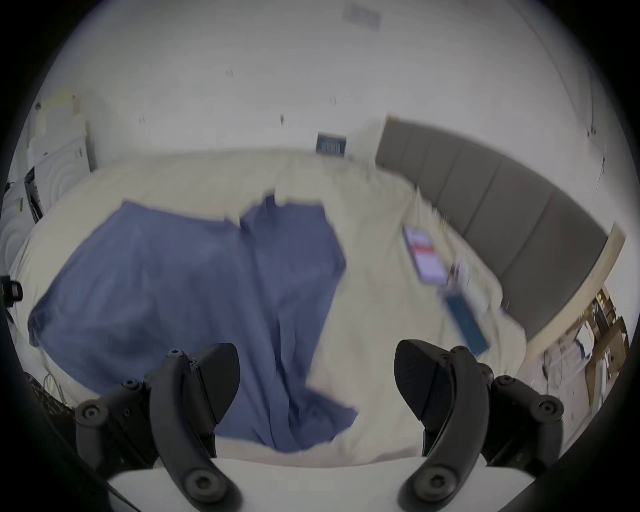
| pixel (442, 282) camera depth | 37.0 cm |
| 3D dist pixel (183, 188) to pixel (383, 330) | 66.6 cm |
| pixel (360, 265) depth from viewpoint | 36.6 cm |
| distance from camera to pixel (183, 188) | 47.9 cm |
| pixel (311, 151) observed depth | 103.9 cm |
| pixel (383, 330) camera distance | 27.3 cm |
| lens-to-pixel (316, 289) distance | 30.1 cm |
